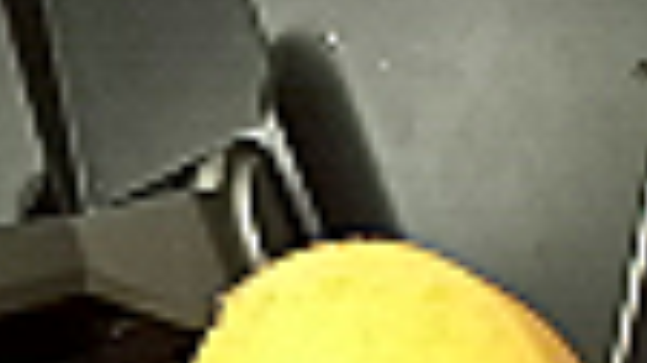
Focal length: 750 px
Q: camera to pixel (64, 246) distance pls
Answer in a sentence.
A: Pixel (64, 246) sits about 289 mm away.
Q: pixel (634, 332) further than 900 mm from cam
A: no
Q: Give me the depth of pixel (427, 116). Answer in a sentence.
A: It's roughly 418 mm from the lens.
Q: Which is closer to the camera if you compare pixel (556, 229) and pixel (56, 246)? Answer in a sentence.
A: I'd say pixel (56, 246).
